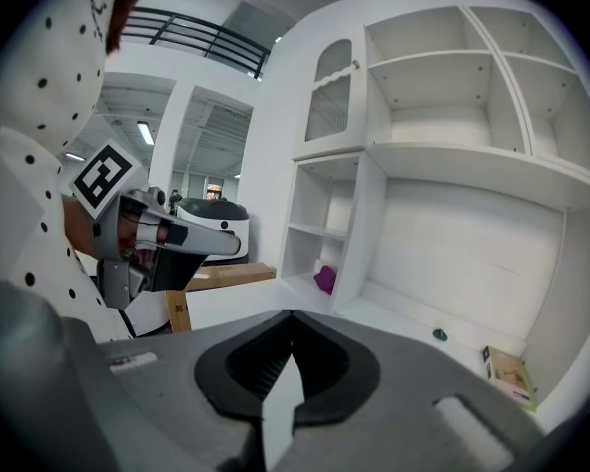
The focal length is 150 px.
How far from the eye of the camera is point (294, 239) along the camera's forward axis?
619 millimetres

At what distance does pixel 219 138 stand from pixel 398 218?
373.2 centimetres

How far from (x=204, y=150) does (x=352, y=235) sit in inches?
183.44

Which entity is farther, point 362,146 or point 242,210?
point 242,210

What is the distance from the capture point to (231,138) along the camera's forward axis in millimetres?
2797

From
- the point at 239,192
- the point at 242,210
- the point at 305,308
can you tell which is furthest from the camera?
the point at 239,192

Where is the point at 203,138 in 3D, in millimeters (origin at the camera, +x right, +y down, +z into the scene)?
(-2088, -2222, 2754)

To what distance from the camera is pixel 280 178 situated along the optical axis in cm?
102.3

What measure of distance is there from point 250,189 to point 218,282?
1.016m

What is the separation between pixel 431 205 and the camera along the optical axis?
0.401m

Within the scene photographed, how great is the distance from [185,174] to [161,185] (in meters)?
5.111

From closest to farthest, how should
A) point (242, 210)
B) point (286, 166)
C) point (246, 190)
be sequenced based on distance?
point (286, 166)
point (242, 210)
point (246, 190)

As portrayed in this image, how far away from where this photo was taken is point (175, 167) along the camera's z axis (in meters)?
4.177

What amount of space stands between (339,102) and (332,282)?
64.9 cm

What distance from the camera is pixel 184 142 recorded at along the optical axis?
9.153 ft

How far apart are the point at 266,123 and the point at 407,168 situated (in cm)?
139.7

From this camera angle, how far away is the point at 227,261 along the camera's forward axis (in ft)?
3.352

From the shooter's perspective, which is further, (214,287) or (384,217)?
(214,287)

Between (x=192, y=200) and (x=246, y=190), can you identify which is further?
(x=246, y=190)

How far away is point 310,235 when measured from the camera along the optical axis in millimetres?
678

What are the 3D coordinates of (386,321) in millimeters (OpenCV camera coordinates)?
(299, 281, 411)

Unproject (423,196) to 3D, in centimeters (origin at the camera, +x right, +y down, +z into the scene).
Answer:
(44.5, -13.7, 41.9)

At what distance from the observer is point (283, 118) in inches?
40.28
